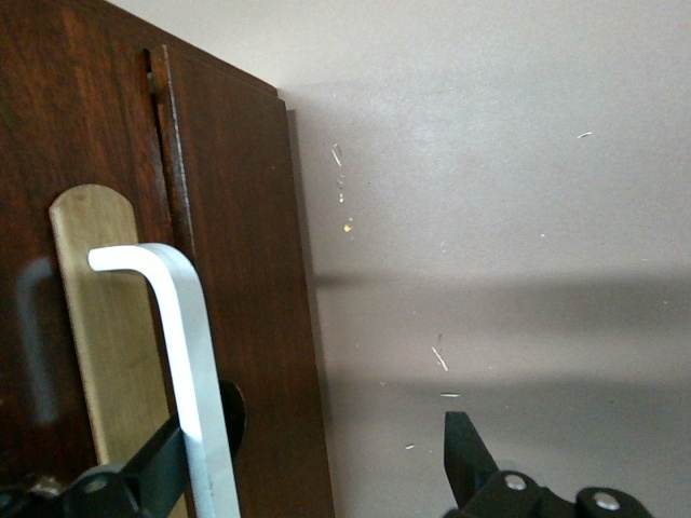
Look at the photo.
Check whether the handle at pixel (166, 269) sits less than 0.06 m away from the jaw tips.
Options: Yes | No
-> No
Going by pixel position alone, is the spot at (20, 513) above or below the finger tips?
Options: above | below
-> below
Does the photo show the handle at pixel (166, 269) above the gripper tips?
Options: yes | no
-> yes
